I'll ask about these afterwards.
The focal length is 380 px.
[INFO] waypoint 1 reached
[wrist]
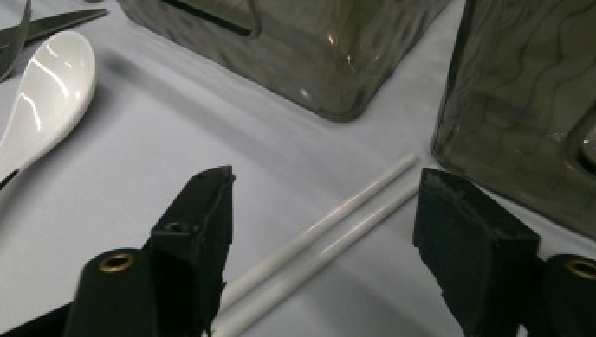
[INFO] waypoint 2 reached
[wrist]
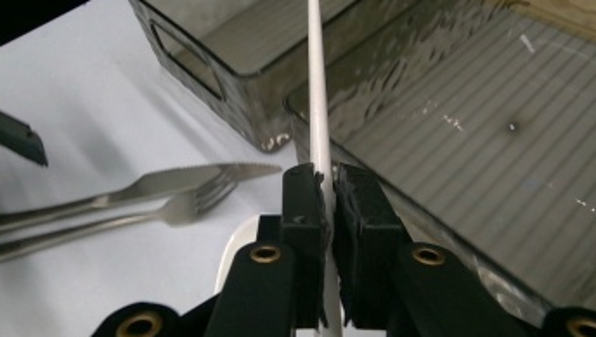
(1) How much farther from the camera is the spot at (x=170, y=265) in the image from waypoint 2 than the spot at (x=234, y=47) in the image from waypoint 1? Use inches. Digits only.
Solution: 3.0
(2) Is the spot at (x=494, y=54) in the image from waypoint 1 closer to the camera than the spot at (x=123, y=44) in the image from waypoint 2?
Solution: yes
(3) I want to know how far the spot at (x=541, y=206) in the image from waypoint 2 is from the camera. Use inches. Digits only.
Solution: 8.7
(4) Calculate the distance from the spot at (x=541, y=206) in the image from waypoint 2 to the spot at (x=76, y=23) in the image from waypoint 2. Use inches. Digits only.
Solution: 17.3
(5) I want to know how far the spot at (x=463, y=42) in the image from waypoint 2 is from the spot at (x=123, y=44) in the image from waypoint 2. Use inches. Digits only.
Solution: 12.0
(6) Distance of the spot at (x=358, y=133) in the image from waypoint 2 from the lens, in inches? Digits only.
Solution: 10.5
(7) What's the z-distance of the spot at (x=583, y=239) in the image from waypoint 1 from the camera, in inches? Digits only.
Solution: 4.5
